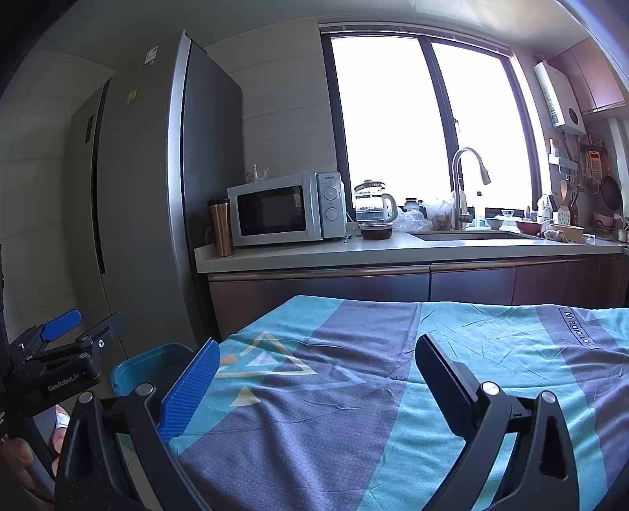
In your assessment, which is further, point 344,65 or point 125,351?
point 344,65

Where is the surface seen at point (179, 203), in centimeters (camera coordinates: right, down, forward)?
(-45.0, -22.9, 67.8)

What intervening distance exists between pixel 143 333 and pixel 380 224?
3.490 feet

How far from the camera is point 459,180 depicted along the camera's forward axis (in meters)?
1.062

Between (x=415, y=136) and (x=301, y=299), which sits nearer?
(x=301, y=299)

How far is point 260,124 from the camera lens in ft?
3.703

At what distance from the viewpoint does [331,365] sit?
1.020 feet

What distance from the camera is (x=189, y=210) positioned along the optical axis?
2.407 ft

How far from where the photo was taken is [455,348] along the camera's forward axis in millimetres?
303

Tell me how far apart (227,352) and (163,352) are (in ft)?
0.812

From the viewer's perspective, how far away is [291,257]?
70.9cm

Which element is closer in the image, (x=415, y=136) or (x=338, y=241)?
(x=338, y=241)

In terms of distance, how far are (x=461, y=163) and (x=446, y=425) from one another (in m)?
1.292

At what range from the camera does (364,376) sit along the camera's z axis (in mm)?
278

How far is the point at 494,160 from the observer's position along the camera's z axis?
3.619 feet

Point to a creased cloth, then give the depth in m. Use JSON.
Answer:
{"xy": [354, 393], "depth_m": 0.251}

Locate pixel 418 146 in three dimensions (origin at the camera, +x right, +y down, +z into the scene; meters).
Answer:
(0.591, -0.732, 1.167)

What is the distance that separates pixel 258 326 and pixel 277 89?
1299 mm
